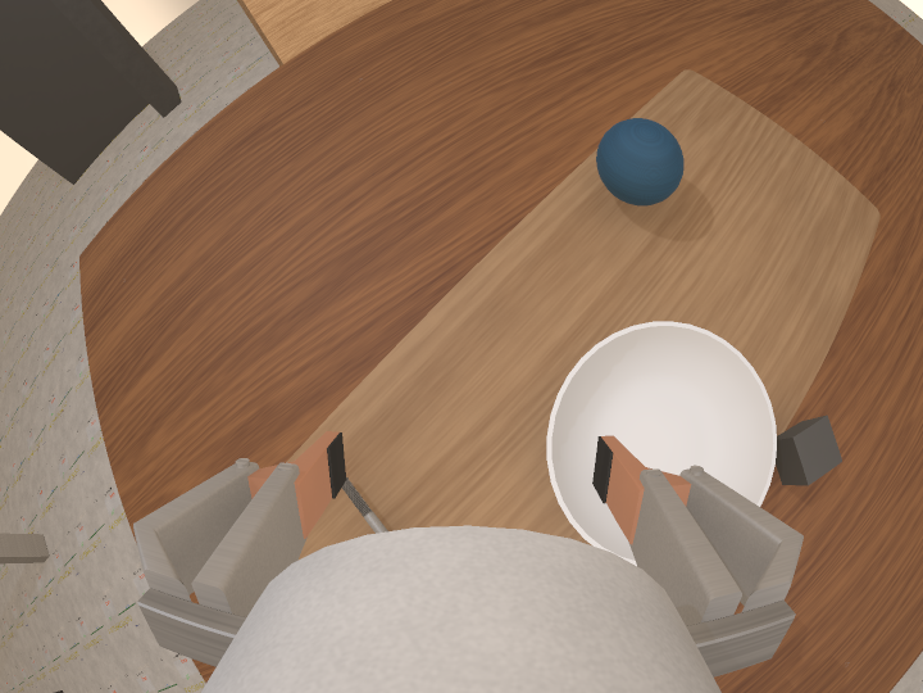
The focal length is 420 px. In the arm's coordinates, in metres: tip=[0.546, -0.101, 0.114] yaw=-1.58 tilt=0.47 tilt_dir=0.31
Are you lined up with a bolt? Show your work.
Bolt: pixel (363, 507)
Going straight down, the gripper lands at: (499, 463)
Offset right in the image: about -0.089 m
Offset up in the image: about -0.033 m
Image right, in the arm's axes = (cos(yaw), sin(yaw)) = (cos(-1.58), sin(-1.58)) = (-0.009, -1.000)
Image up, in the arm's axes = (-sin(yaw), cos(yaw)) = (1.000, -0.009)
Move = offset right * image right + offset up * image up = -0.089 * (-0.009, -1.000) + (-0.033) * (1.000, -0.009) = (-0.032, 0.089) m
Goal = tip + move = (0.546, -0.101) + (-0.032, 0.089) = (0.514, -0.012) m
Distance to move = sqrt((-0.032)^2 + 0.089^2) = 0.095 m
Lined up (within 0.02 m)? 0.095 >= 0.02, so no
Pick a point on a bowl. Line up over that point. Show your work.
Bowl: pixel (660, 419)
Going straight down, the gripper lands at: (499, 463)
Offset right in the image: about 0.107 m
Offset up in the image: about 0.026 m
Image right, in the arm's axes = (cos(yaw), sin(yaw)) = (cos(-1.58), sin(-1.58)) = (-0.009, -1.000)
Image up, in the arm's axes = (-sin(yaw), cos(yaw)) = (1.000, -0.009)
Move = offset right * image right + offset up * image up = 0.107 * (-0.009, -1.000) + 0.026 * (1.000, -0.009) = (0.025, -0.107) m
Goal = tip + move = (0.546, -0.101) + (0.025, -0.107) = (0.571, -0.208) m
Distance to move = sqrt(0.025^2 + (-0.107)^2) = 0.110 m
Lined up before moving (within 0.02 m)? 0.110 >= 0.02, so no
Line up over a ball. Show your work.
Ball: pixel (640, 162)
Going straight down, the gripper lands at: (499, 463)
Offset right in the image: about 0.101 m
Offset up in the image: about 0.187 m
Image right, in the arm's axes = (cos(yaw), sin(yaw)) = (cos(-1.58), sin(-1.58)) = (-0.009, -1.000)
Image up, in the arm's axes = (-sin(yaw), cos(yaw)) = (1.000, -0.009)
Move = offset right * image right + offset up * image up = 0.101 * (-0.009, -1.000) + 0.187 * (1.000, -0.009) = (0.186, -0.103) m
Goal = tip + move = (0.546, -0.101) + (0.186, -0.103) = (0.732, -0.204) m
Distance to move = sqrt(0.186^2 + (-0.103)^2) = 0.213 m
Lined up before moving (within 0.02 m)? 0.213 >= 0.02, so no
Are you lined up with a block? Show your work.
Block: pixel (806, 452)
Going straight down, the gripper lands at: (499, 463)
Offset right in the image: about 0.202 m
Offset up in the image: about -0.006 m (as if seen from straight overhead; perspective puts the point's pixel above the landing spot)
Image right, in the arm's axes = (cos(yaw), sin(yaw)) = (cos(-1.58), sin(-1.58)) = (-0.009, -1.000)
Image up, in the arm's axes = (-sin(yaw), cos(yaw)) = (1.000, -0.009)
Move = offset right * image right + offset up * image up = 0.202 * (-0.009, -1.000) + (-0.006) * (1.000, -0.009) = (-0.008, -0.202) m
Goal = tip + move = (0.546, -0.101) + (-0.008, -0.202) = (0.538, -0.303) m
Distance to move = sqrt((-0.008)^2 + (-0.202)^2) = 0.202 m
Lined up (within 0.02 m)? 0.202 >= 0.02, so no
